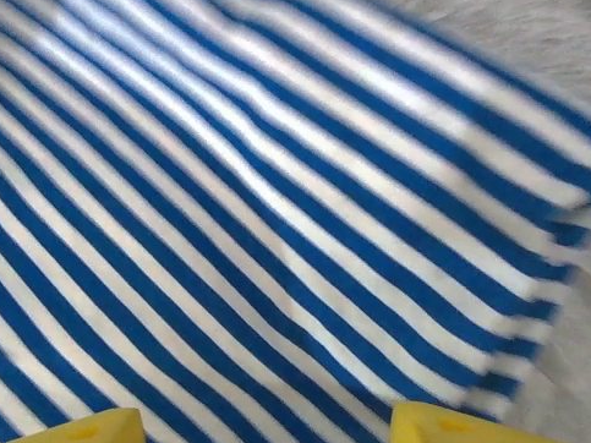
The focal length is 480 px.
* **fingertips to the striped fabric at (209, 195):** 75 millimetres
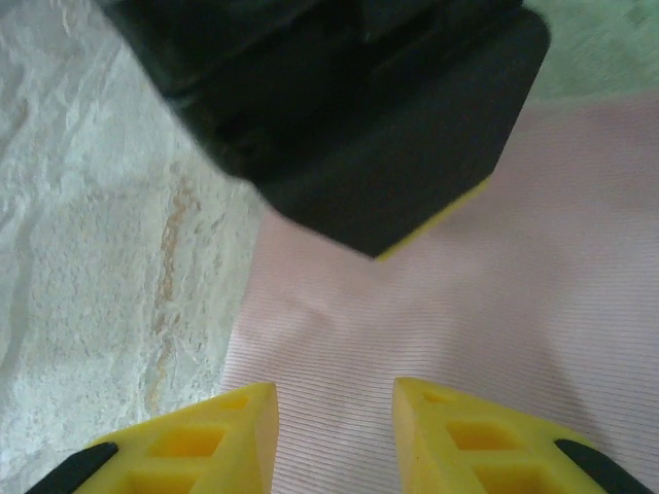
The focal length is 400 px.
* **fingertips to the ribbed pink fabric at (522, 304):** 91 millimetres
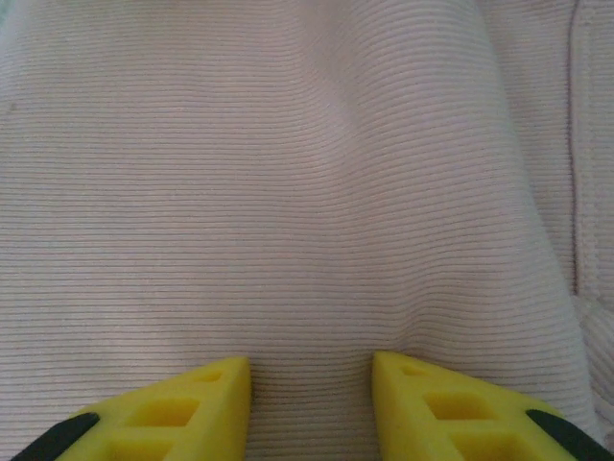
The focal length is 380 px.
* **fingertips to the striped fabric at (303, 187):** 49 millimetres
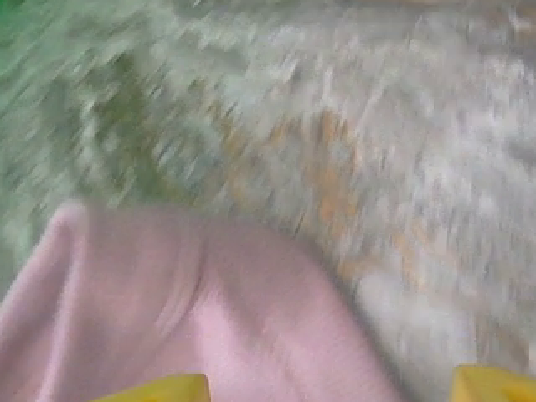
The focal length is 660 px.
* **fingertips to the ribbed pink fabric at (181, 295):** 80 millimetres
